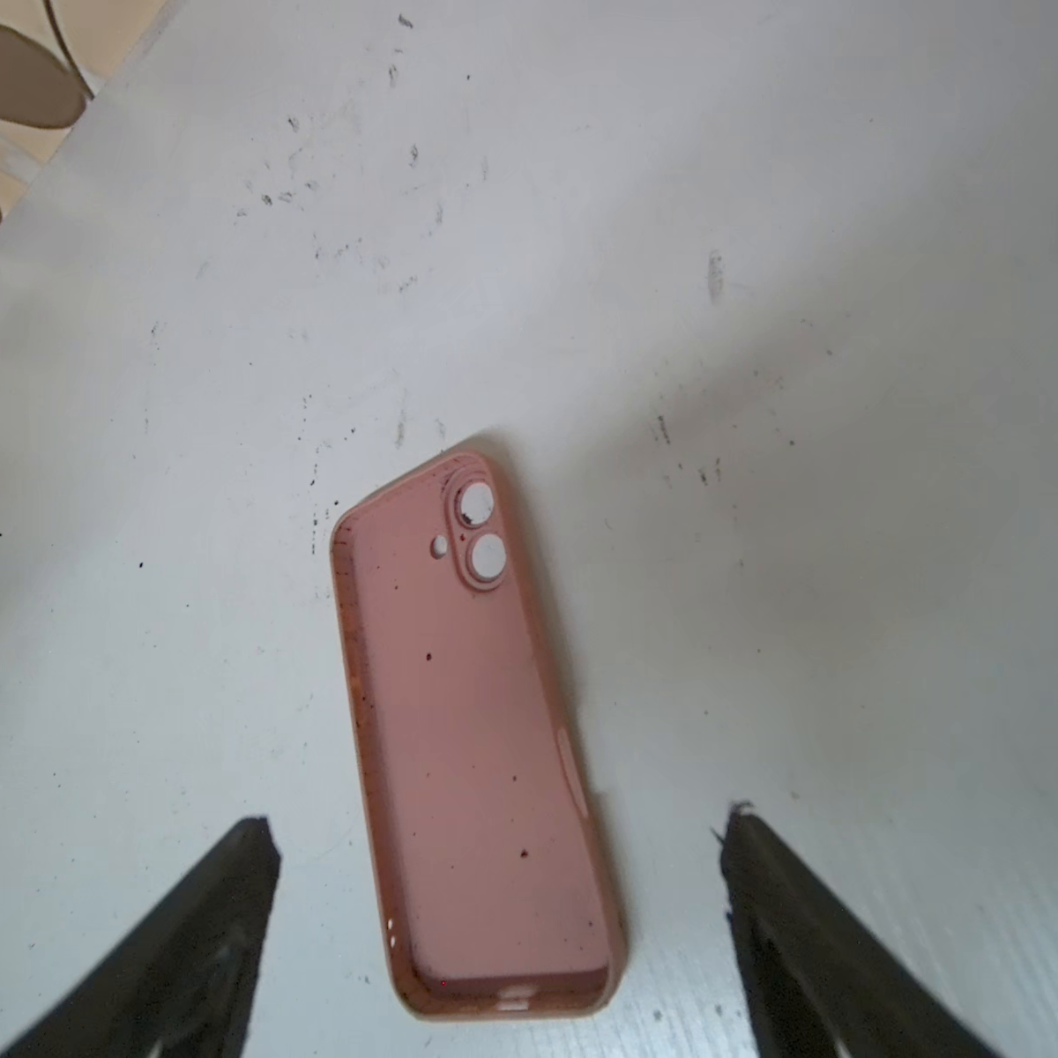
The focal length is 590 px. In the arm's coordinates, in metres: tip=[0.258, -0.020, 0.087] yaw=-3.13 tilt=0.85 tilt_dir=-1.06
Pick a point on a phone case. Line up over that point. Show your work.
Phone case: at (502, 923)
Spot straight below the gripper: (629, 779)
Gap right in the image ≈ -0.040 m
Gap up in the image ≈ -0.040 m
Image right, in the arm's axes = (cos(yaw), sin(yaw)) = (cos(-3.13), sin(-3.13)) = (-1.000, -0.012)
Image up, in the arm's axes = (-sin(yaw), cos(yaw)) = (0.012, -1.000)
Move = gap right × image right + gap up × image up = -0.040 × (-1.000, -0.012) + (-0.040) × (0.012, -1.000) = (0.040, 0.040) m
New position = tip + move = (0.258, -0.020) + (0.040, 0.040) = (0.298, 0.020) m
Length of the move = √(0.040² + 0.040²) = 0.057 m
Lined up before the move (within 0.02 m)? 0.057 ≥ 0.02, so no
